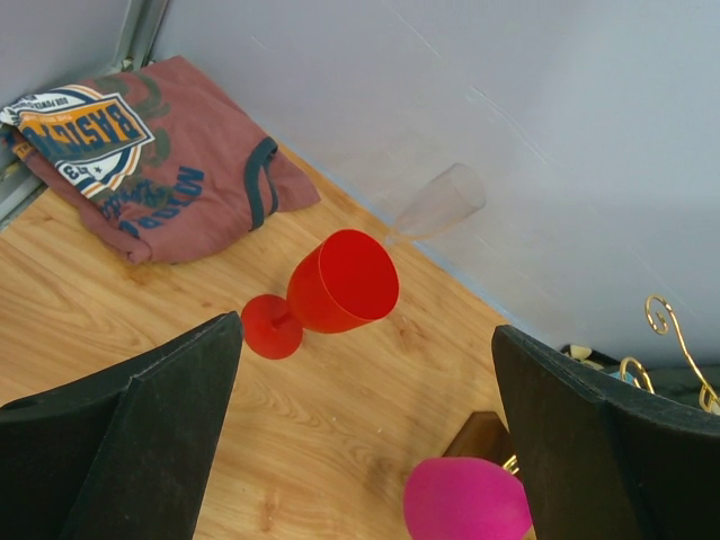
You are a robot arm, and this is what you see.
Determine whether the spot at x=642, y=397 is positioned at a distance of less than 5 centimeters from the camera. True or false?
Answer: False
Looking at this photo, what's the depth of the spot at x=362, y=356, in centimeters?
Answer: About 55.1 centimeters
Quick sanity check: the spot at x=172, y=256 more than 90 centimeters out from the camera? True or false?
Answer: False
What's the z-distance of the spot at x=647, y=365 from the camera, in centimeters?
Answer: About 79.7 centimeters
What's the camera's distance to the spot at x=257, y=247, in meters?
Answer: About 0.522 meters
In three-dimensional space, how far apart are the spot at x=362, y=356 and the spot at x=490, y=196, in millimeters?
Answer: About 278 millimeters
